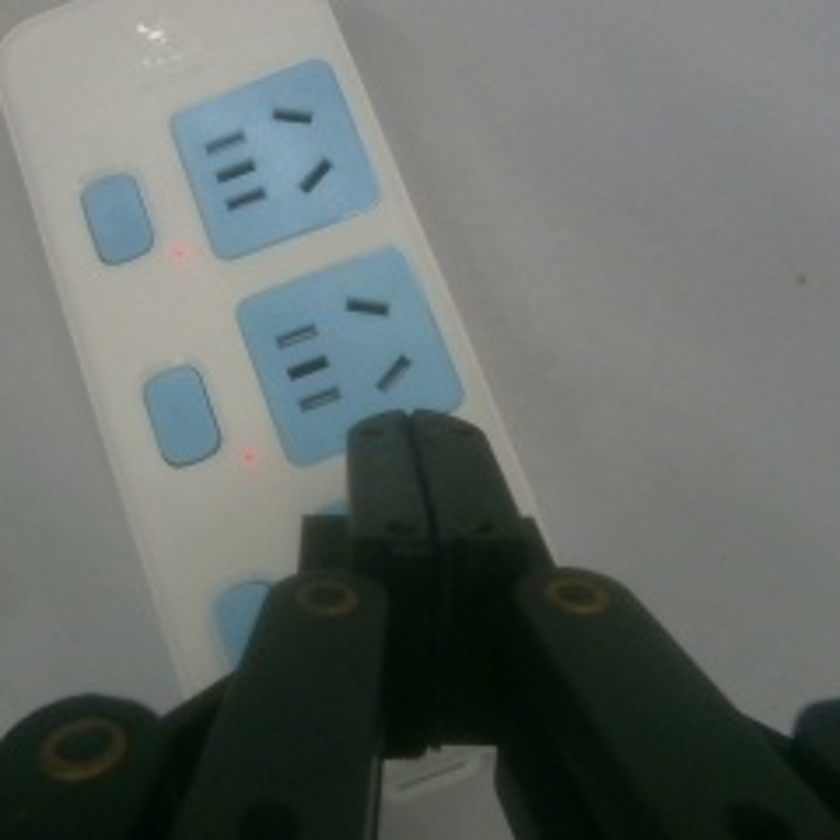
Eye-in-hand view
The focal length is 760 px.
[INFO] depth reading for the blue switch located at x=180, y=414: 13.9 centimetres
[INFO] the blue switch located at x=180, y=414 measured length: 1.8 centimetres
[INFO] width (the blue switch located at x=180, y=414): 1.2 centimetres
